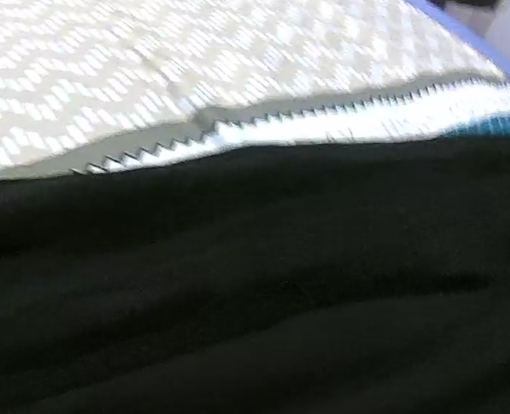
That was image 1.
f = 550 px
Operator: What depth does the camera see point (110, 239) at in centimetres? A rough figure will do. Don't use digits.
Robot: Eighteen centimetres.
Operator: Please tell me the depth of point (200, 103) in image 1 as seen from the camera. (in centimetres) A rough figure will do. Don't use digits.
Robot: Thirty-one centimetres.
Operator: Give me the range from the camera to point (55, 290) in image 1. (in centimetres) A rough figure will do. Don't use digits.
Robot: Sixteen centimetres.
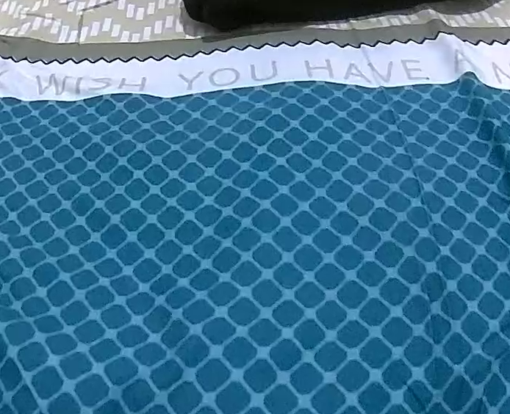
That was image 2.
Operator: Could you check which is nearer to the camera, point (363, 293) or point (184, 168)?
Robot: Point (363, 293).
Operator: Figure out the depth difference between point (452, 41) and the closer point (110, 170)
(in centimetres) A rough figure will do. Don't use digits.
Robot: Five centimetres.
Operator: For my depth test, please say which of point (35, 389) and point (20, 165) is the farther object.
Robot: Point (20, 165).
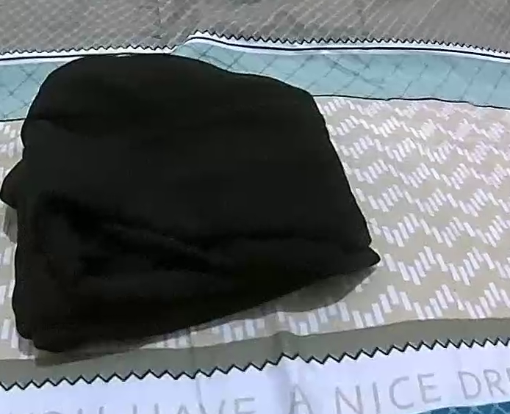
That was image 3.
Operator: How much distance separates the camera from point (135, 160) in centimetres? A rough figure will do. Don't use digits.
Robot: Thirty-one centimetres.
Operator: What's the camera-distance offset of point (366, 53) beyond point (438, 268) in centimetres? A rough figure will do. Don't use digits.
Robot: Twenty-one centimetres.
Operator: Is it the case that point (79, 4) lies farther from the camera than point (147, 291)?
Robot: Yes.
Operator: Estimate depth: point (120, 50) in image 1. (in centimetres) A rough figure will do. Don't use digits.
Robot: Thirty-four centimetres.
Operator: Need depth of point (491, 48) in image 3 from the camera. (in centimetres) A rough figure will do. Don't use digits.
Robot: Fifty-nine centimetres.
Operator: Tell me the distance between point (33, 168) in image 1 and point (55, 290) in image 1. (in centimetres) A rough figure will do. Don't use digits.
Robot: Ten centimetres.
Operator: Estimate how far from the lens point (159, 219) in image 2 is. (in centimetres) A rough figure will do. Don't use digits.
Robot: Twenty-two centimetres.
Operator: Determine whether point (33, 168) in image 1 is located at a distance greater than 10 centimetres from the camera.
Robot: Yes.
